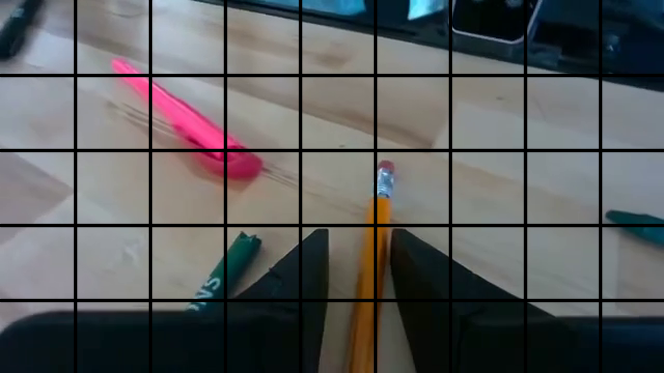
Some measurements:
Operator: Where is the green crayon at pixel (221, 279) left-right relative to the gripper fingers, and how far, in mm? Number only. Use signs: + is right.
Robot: -44
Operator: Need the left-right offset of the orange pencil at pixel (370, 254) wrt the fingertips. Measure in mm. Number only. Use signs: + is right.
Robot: 1
